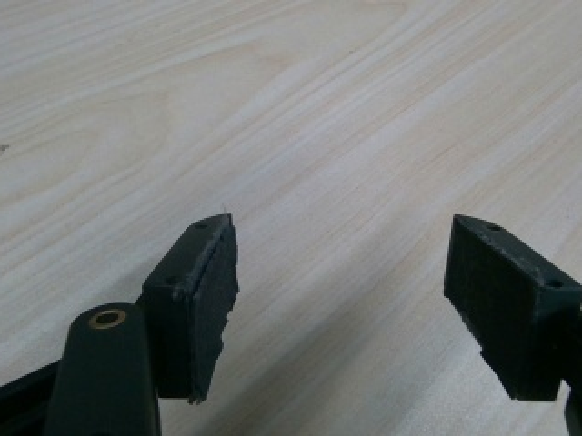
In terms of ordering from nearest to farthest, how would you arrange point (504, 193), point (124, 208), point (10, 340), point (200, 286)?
point (200, 286), point (10, 340), point (124, 208), point (504, 193)

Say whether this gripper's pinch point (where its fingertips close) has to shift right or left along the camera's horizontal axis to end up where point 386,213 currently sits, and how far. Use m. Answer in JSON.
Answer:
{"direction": "right", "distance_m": 0.022}

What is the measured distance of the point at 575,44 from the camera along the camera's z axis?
8.16 inches

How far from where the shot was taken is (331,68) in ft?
0.580

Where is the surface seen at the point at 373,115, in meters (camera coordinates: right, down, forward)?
(0.036, -0.044, 0.168)

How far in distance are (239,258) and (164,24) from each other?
11.5cm

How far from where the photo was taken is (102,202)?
137 mm

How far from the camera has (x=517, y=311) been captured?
0.073m

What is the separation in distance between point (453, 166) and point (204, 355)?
129 mm

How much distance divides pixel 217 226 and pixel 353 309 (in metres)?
0.061

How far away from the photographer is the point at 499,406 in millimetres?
121

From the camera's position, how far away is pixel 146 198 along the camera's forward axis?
0.456 feet

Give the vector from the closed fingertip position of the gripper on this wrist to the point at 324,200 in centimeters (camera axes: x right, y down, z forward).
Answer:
(-0.2, -1.4, 3.4)

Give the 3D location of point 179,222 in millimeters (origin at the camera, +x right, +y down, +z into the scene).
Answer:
(-38, 2, 137)

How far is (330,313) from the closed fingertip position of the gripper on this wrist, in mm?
28

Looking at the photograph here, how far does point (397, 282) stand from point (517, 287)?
64mm

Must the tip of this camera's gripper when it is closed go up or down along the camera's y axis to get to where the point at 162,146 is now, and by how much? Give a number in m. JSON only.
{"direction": "up", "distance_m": 0.034}

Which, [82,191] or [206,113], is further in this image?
[206,113]

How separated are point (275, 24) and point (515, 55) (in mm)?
123

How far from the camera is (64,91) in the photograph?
15.5 cm

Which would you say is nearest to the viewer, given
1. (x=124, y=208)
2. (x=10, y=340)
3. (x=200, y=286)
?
(x=200, y=286)

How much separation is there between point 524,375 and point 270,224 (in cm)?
9.0

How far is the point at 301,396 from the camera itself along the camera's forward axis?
0.383ft

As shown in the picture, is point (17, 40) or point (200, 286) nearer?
point (200, 286)

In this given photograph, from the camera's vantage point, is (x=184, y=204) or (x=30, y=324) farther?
(x=184, y=204)

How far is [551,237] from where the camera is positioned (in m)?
0.151

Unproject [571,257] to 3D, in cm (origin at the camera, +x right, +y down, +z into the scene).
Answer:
(10.9, 1.5, 14.8)
